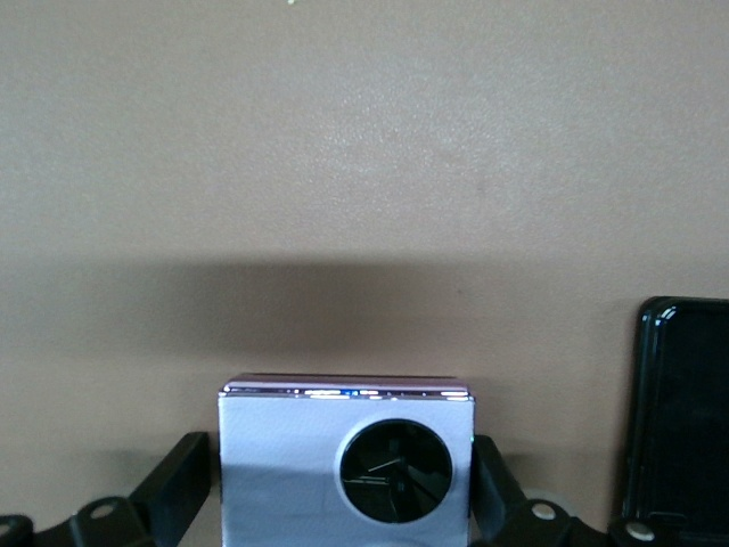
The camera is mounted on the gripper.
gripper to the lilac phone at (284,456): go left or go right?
Hmm, left.

